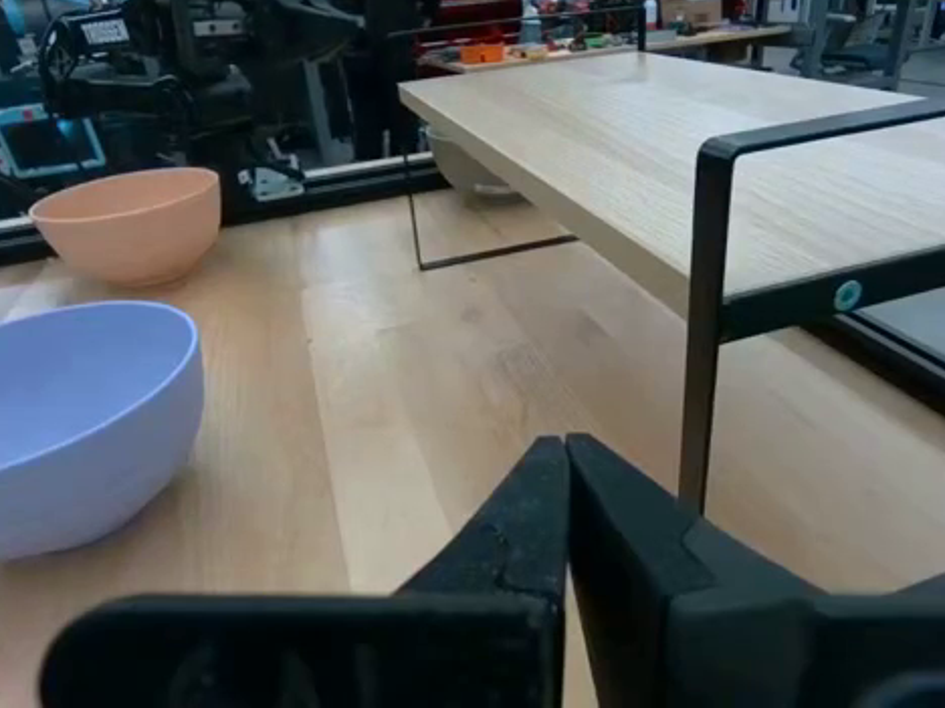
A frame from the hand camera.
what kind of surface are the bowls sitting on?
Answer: they're on a light wooden tabletop.
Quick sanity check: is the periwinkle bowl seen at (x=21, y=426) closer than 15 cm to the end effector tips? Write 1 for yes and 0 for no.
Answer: 0
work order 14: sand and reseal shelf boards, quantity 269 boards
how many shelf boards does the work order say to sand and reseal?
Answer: it says 269 boards.
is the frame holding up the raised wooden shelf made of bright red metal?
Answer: no, the shelf's frame is black.
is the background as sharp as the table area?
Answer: no, the background clutter looks softer and harder to make out than the table.
